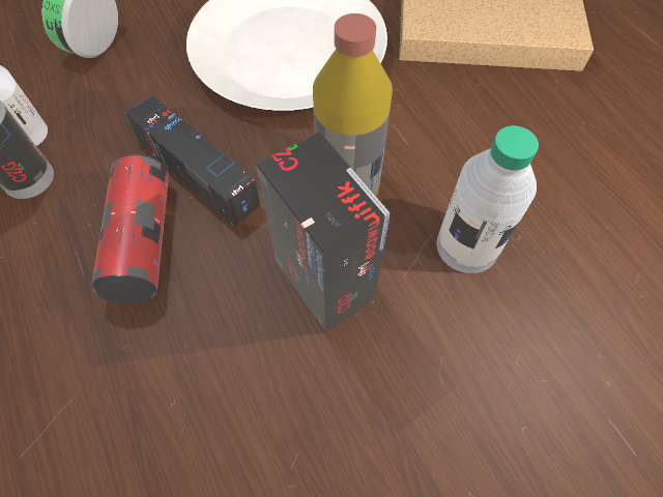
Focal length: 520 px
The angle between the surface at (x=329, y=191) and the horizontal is 0 deg.
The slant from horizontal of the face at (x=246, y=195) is 90 deg.
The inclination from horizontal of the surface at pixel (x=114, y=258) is 4 deg.
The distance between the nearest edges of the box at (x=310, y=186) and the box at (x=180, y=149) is 5.7 centimeters.
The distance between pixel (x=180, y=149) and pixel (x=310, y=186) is 20.5 centimeters.
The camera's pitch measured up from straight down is 28 deg.
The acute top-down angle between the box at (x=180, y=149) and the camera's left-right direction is 43 deg.
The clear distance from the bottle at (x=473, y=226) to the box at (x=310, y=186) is 7.9 centimeters.
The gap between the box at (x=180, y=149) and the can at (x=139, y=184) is 1.0 centimeters.
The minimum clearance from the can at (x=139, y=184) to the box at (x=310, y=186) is 10.2 centimeters.
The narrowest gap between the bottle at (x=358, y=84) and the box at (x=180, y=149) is 6.0 centimeters.
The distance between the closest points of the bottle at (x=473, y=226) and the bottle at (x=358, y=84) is 7.3 centimeters.
